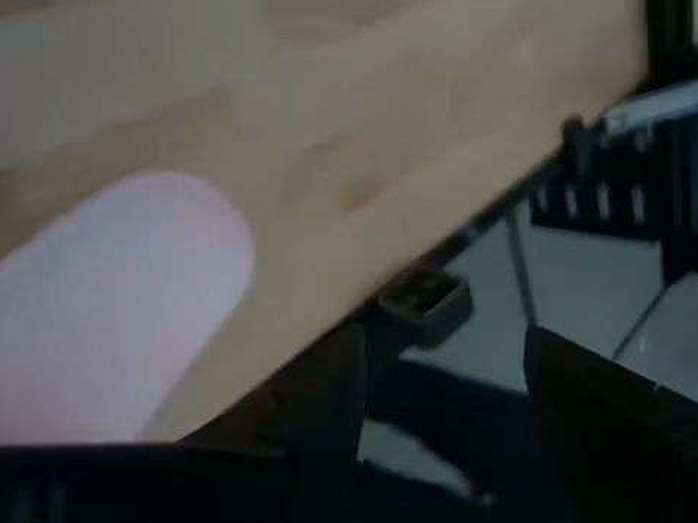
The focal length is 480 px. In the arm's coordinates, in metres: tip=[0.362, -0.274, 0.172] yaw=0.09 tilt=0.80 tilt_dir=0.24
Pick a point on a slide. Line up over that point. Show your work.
Slide: pixel (88, 326)
Spot straight below the gripper: (162, 250)
Offset right in the picture ≈ -0.035 m
Offset up in the picture ≈ -0.030 m
Picture right, in the arm's axes = (cos(yaw), sin(yaw)) = (cos(0.09), sin(0.09)) = (0.996, 0.090)
Picture up, in the arm's axes = (-sin(yaw), cos(yaw)) = (-0.090, 0.996)
Move = offset right * picture right + offset up * picture up = -0.035 * (0.996, 0.090) + (-0.030) * (-0.090, 0.996) = (-0.032, -0.033) m
Goal = tip + move = (0.362, -0.274) + (-0.032, -0.033) = (0.330, -0.307) m
Length of the move = sqrt((-0.032)^2 + (-0.033)^2) = 0.046 m
Already lined up (within 0.02 m)? 0.046 >= 0.02, so no
